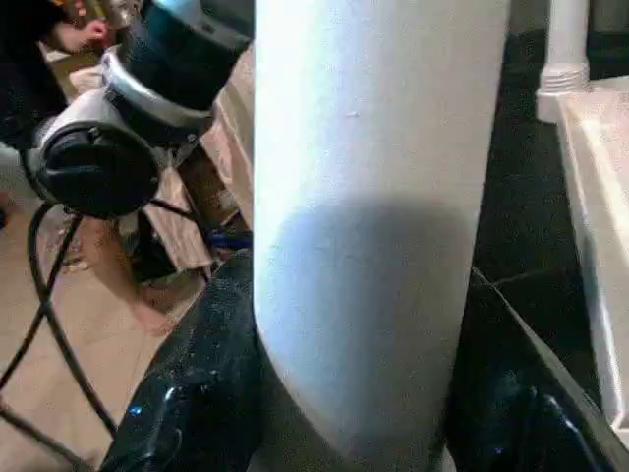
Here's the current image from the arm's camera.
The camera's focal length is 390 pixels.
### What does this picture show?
A thick white cylinder stands between two glossy black gripper fingers, with a robot arm joint, black cables and a person's bare foot on a tiled floor to the left.

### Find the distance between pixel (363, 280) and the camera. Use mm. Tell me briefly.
It's roughly 65 mm from the lens.

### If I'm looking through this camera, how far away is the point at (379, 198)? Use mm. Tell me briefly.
Somewhere near 62 mm.

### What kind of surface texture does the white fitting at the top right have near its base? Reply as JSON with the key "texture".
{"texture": "ribbed"}

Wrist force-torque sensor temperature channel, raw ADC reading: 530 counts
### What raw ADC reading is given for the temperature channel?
530 counts

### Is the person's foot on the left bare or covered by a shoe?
The foot is bare.

